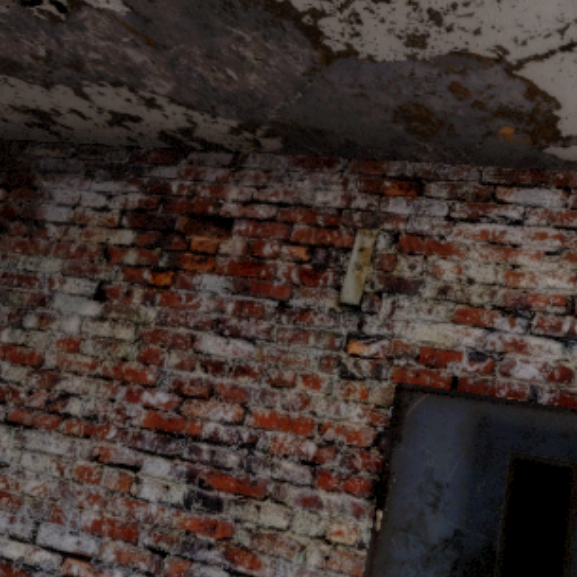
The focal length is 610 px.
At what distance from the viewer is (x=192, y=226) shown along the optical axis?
304cm

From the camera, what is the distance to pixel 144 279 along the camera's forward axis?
10.0 ft

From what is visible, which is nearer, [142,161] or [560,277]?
[560,277]

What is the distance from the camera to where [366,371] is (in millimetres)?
2510

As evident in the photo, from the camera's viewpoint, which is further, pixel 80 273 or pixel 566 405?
pixel 80 273

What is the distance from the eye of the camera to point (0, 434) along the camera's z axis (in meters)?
3.07

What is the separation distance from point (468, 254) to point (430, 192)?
346 mm

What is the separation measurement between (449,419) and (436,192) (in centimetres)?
100

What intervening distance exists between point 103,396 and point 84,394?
102mm

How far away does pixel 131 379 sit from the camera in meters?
2.91

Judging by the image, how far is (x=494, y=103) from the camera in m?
2.13

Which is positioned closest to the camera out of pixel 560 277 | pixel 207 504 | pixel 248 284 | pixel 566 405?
pixel 566 405

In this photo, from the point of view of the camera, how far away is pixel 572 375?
7.22 feet

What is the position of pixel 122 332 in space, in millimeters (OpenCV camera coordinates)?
(-758, 206, 3005)

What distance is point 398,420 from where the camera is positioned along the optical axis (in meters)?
2.39

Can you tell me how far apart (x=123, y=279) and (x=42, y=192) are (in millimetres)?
768

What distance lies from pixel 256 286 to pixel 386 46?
1.24 m

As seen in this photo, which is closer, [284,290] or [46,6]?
[46,6]

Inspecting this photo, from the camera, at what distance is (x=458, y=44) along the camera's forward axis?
6.19 feet

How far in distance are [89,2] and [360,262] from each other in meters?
1.39

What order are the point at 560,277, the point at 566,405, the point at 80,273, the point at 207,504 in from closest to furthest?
the point at 566,405, the point at 560,277, the point at 207,504, the point at 80,273

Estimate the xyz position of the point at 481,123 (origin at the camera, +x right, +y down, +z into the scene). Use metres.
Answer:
(0.76, -0.64, 2.28)

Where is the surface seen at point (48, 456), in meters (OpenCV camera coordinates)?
(-1.06, 0.77, 2.94)
